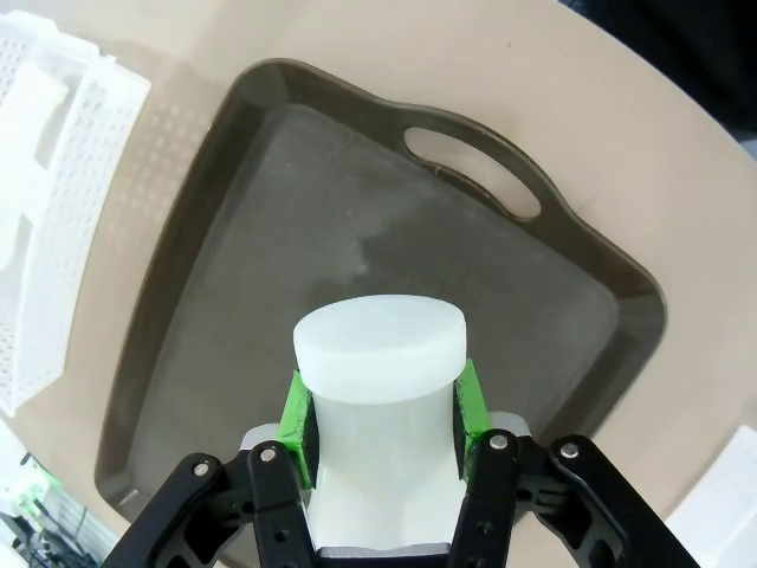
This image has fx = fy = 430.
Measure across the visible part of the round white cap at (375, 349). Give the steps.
Physical size ≈ 5.2 cm
Edges: (295, 354), (465, 344)
Apparent size = √((465 - 295)² + (354 - 344)²) = 170 px
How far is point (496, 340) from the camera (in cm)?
24.3
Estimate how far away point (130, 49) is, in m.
0.244
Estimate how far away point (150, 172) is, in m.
0.259
